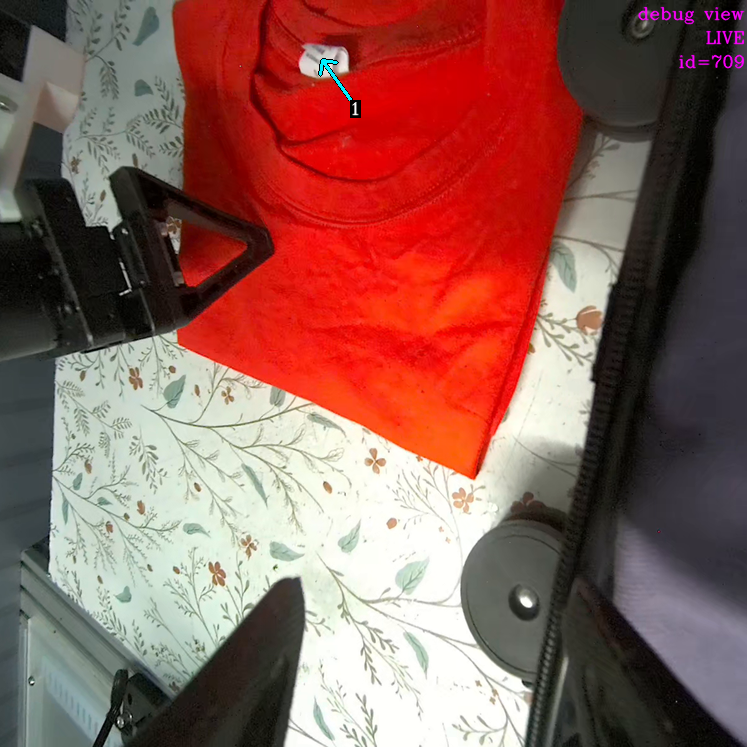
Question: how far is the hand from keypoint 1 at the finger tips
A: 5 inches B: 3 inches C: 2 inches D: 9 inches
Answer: D

